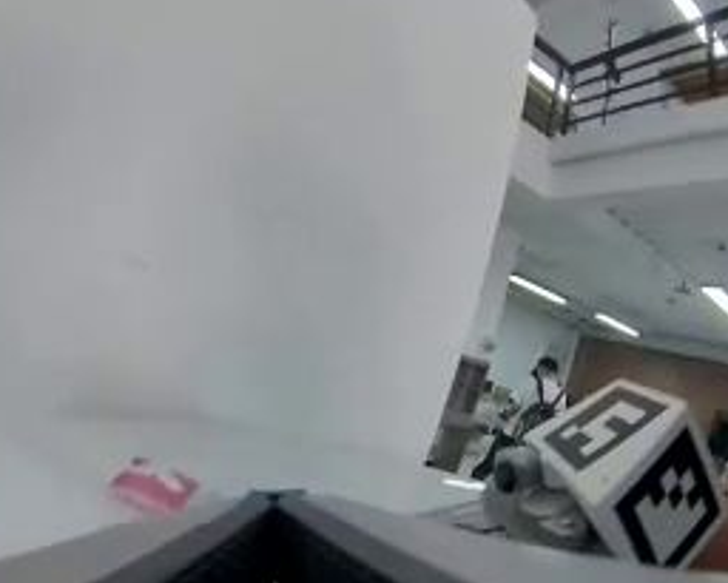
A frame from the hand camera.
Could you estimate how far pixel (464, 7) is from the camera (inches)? 40.5 inches
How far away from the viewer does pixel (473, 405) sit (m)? 4.589 metres
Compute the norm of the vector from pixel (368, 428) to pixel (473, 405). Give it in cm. 390.9 centimetres
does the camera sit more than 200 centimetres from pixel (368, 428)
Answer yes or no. No
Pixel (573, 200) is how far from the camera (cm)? 327.0 centimetres
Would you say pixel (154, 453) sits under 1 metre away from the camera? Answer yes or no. Yes
